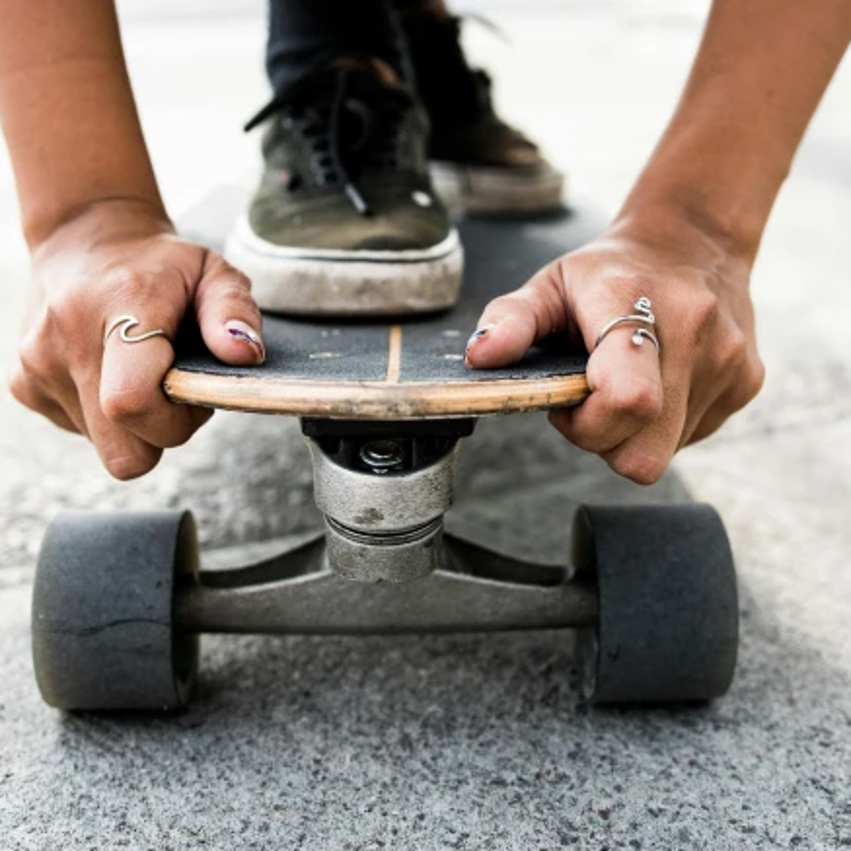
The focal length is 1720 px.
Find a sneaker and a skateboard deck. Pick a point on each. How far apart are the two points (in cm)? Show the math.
Sneaker: at (347, 201), depth ≈ 76.3 cm
Skateboard deck: at (398, 345), depth ≈ 69.0 cm
Gap across the image ≈ 6.6 cm
Depth gap = 76.3 - 69.0 = 7.3 cm
Straight-line distance = √(gap across the image² + depth gap²) = √(6.6² + 7.3²) = 9.8 cm
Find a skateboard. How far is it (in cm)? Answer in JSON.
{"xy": [388, 517], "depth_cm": 63.4}
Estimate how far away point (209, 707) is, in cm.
68.4
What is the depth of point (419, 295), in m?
0.737
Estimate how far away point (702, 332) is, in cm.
65.1
